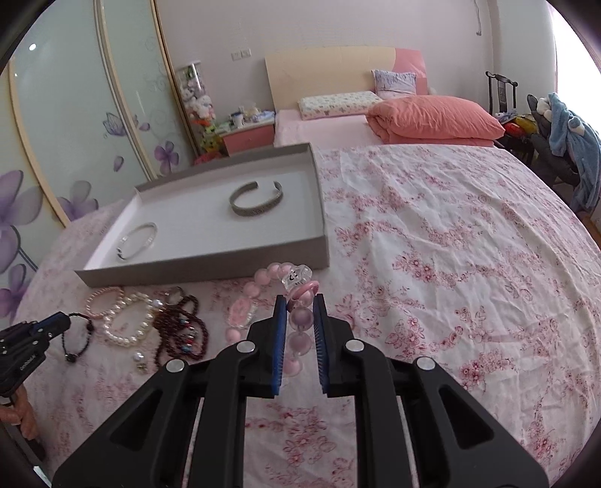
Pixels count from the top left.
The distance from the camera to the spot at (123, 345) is 6.1 inches.
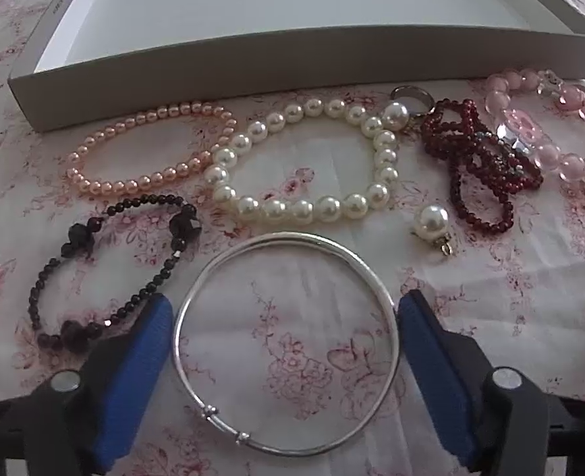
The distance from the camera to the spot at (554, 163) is 6.2 inches.
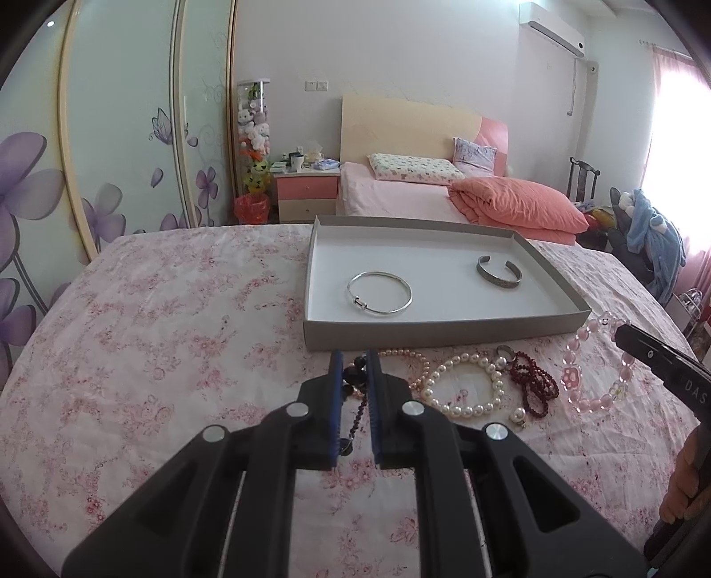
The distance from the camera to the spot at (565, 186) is 89.8 inches.
